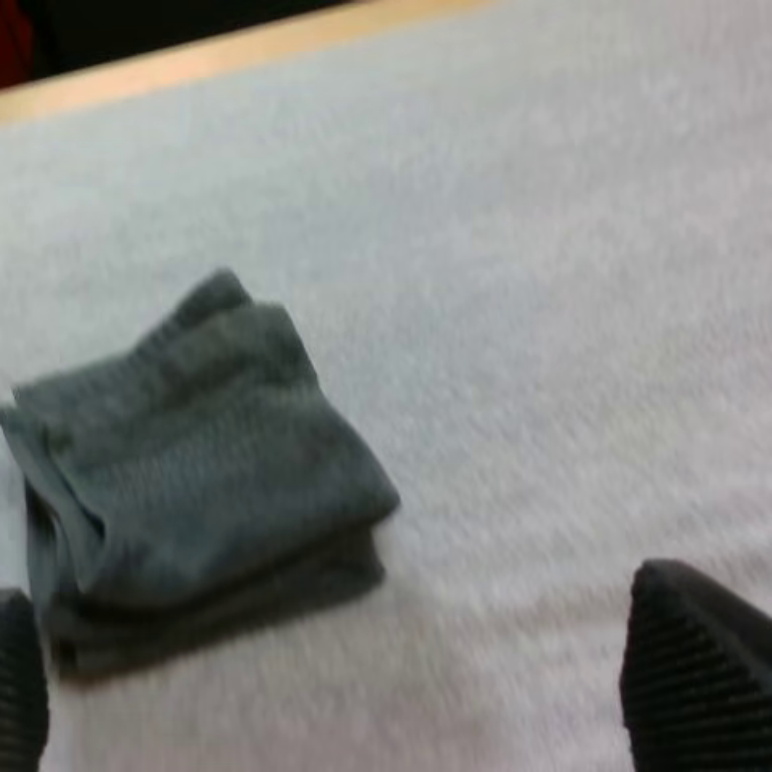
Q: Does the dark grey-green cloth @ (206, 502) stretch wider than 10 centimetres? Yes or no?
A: Yes.
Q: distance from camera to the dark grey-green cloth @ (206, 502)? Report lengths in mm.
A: It's roughly 416 millimetres from the lens.
